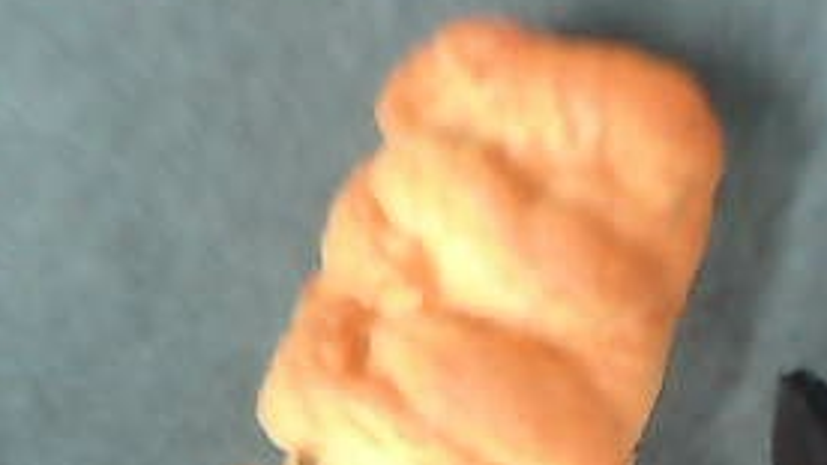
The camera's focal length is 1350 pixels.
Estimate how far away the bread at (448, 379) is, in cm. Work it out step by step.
Actual size ~ 5.5 cm
Edges: (288, 329), (637, 438)
Apparent size = sqrt((637 - 288)**2 + (438 - 329)**2) = 366 px
Depth = focal length * actual size / apparent size = 1350 * 5.5 / 366 = 20.3 cm
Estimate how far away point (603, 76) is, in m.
0.207
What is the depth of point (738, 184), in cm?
22.4
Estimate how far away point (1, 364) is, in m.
0.255
